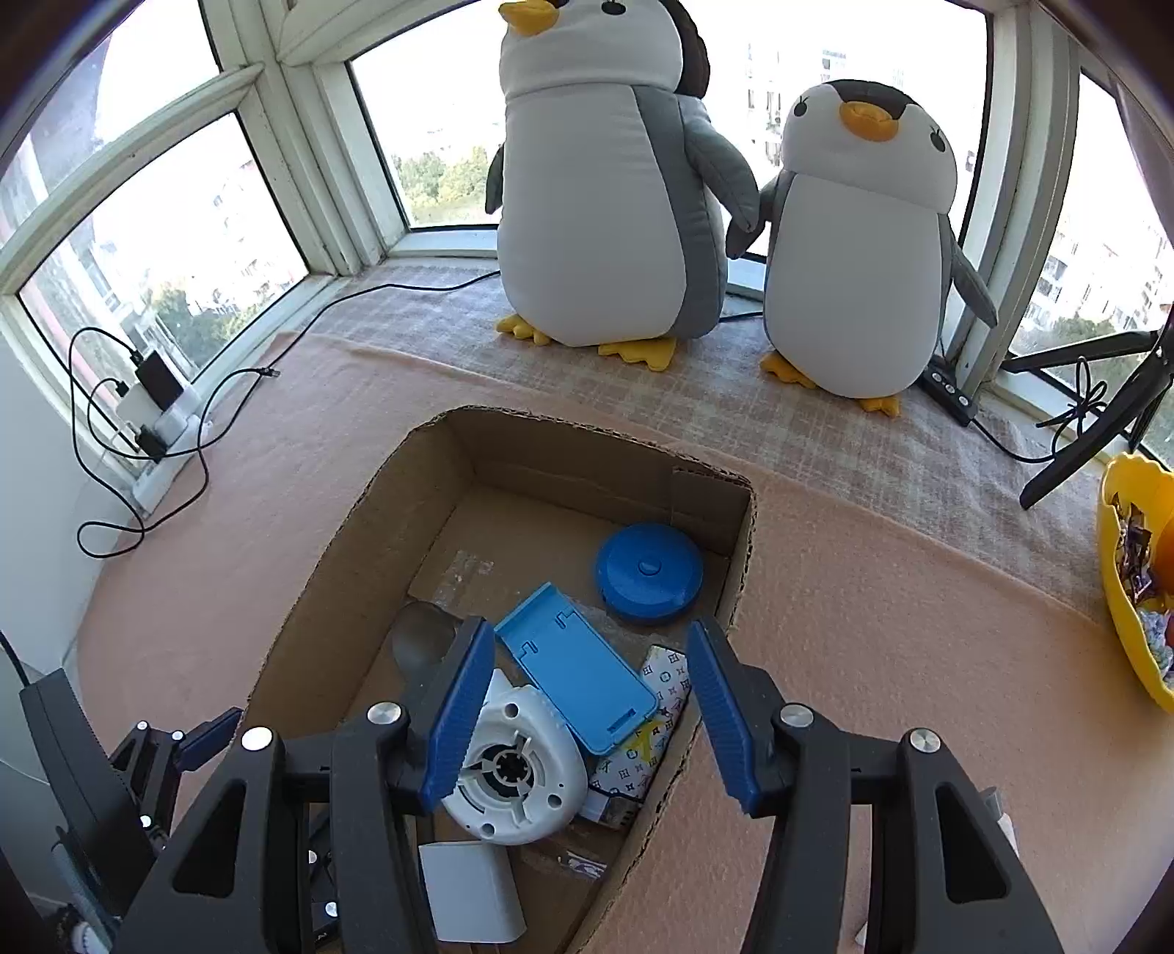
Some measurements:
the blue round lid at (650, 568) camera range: 20.3 cm.
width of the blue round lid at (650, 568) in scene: 4.8 cm.
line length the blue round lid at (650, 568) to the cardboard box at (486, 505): 10.3 cm.
